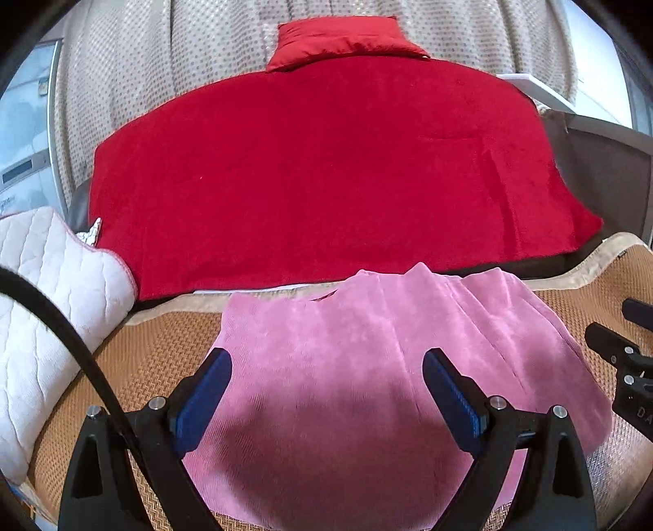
**Looking at this photo, what's the depth of the surface at 273,87? Use a full sentence.**
The camera's distance to the surface at 273,87 comes out to 17.4 inches.

**Depth ordering question: the surface at 336,273 in front of the surface at 166,383 relative to the camera? Yes or no?**
No.

**Okay, the surface at 226,347 versus the surface at 198,149: which one's closer to the camera? Use a full sentence.**
Weighing the surface at 226,347 against the surface at 198,149 for camera distance, the nearer is the surface at 226,347.

**How far off is the surface at 315,195 from whoever took this picture? Use a full sentence.**
Measured from the camera, the surface at 315,195 is 17.2 inches away.

